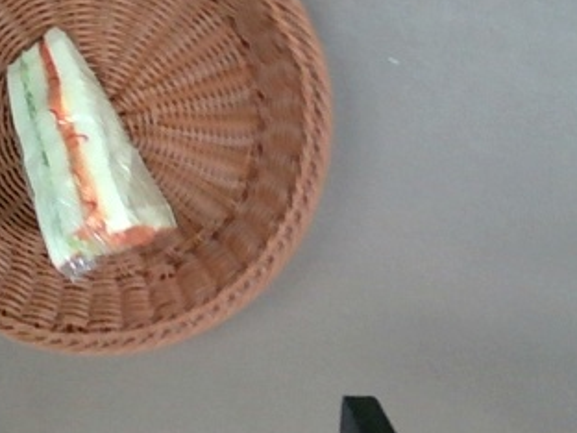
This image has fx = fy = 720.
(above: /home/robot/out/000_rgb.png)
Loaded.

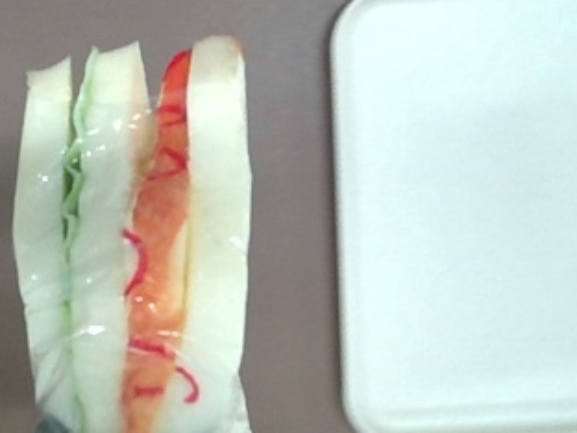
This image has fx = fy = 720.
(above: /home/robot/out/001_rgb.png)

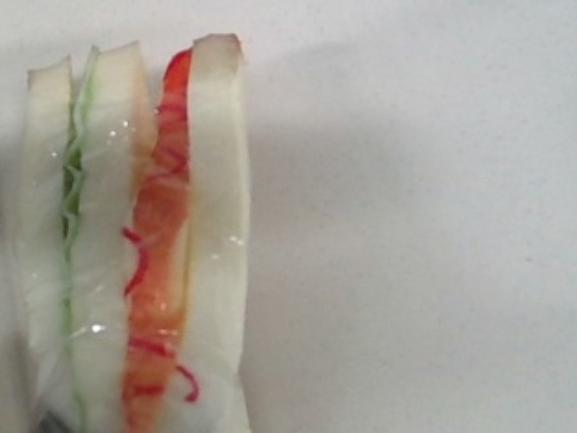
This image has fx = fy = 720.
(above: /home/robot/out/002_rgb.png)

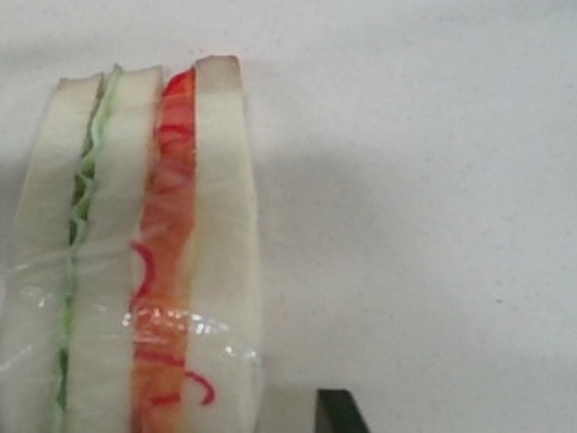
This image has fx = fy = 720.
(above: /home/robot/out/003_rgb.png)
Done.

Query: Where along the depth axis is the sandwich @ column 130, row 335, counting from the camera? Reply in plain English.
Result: About 0.134 metres.
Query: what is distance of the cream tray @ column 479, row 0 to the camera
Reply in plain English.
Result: 0.183 metres or so.
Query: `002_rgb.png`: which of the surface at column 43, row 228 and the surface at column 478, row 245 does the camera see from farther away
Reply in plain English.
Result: The surface at column 478, row 245 sits farther back.
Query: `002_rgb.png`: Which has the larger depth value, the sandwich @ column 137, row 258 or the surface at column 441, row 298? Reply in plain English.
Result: Farther: the surface at column 441, row 298
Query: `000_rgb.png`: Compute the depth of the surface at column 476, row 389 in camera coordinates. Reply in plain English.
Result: About 0.564 metres.
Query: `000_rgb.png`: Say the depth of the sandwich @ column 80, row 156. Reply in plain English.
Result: 0.383 metres.
